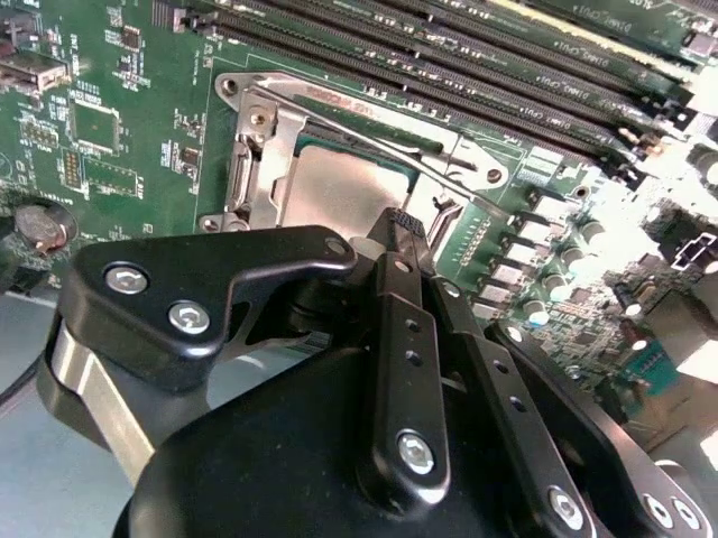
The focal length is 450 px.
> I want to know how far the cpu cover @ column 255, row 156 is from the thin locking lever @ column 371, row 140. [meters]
0.041 meters
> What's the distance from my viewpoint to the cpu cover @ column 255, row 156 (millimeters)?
153 millimeters
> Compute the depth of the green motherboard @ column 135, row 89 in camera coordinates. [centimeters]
14.8 centimeters
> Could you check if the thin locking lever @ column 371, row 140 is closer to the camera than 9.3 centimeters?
No
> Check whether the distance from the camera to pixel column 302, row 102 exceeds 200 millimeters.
No
